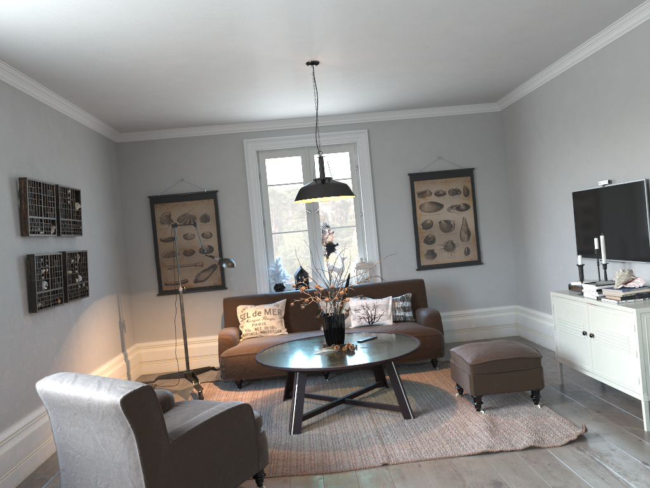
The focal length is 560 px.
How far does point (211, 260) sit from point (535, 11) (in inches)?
165

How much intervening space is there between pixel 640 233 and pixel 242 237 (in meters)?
4.03

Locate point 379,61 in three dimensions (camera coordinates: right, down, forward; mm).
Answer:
(445, -1443, 4557)

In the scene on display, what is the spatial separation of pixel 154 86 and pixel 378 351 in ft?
9.20

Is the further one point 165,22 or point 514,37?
point 514,37

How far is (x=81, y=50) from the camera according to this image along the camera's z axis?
3.70 meters

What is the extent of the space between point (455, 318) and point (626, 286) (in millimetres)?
2954

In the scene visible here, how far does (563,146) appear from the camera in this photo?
5.22 metres

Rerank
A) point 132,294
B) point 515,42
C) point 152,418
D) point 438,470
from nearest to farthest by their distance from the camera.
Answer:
point 152,418, point 438,470, point 515,42, point 132,294

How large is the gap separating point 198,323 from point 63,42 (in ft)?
12.0

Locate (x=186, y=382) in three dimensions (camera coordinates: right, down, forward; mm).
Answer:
(-1424, 1468, 5806)

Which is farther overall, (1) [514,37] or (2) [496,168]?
(2) [496,168]

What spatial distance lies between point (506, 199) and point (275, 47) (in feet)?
12.3

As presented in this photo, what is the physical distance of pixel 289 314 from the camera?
231 inches

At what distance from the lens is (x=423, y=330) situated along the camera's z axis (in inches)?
209

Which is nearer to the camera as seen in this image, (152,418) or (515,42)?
(152,418)

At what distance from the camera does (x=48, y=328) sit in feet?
14.0

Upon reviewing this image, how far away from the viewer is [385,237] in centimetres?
657

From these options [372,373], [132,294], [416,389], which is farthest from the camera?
[132,294]

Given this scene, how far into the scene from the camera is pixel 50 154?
180 inches

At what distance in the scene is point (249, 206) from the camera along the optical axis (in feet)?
21.3

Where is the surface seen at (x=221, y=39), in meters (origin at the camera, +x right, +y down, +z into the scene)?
(-0.69, -1.33, 3.74)

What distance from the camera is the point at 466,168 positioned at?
6575mm
